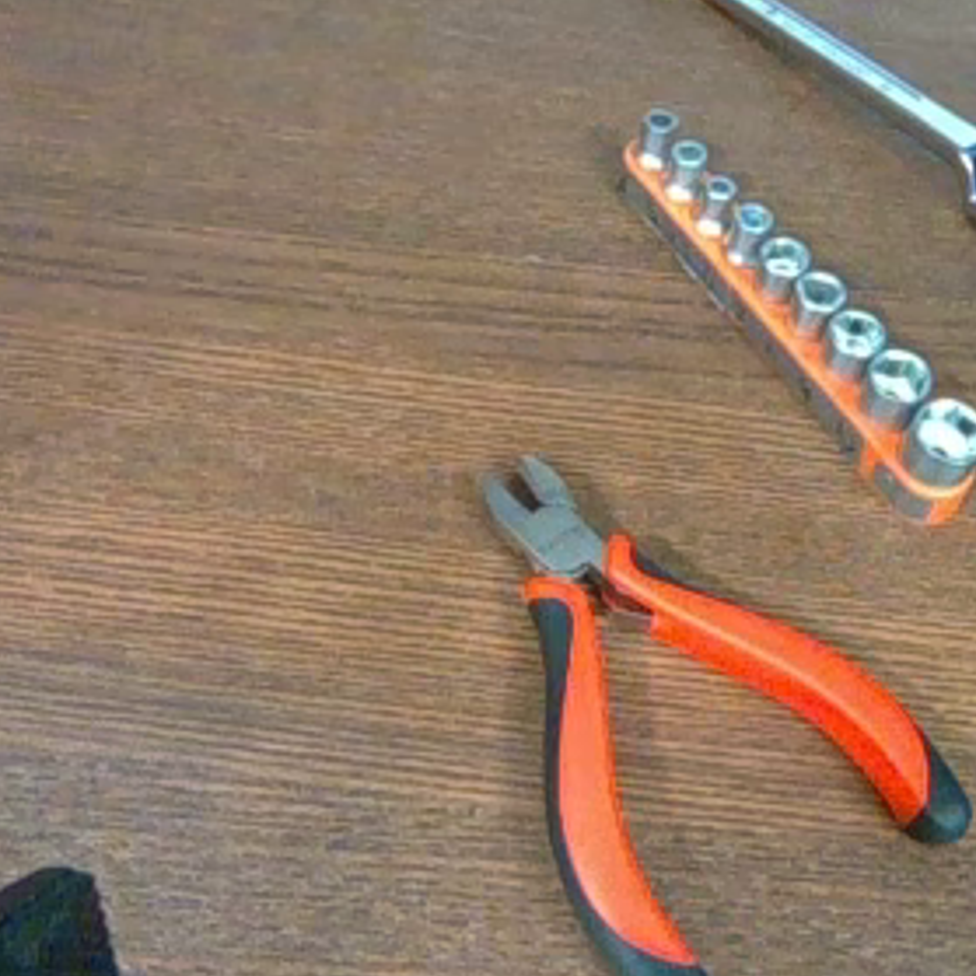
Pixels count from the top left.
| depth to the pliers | 21.6 centimetres. |
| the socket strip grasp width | 2.1 centimetres. |
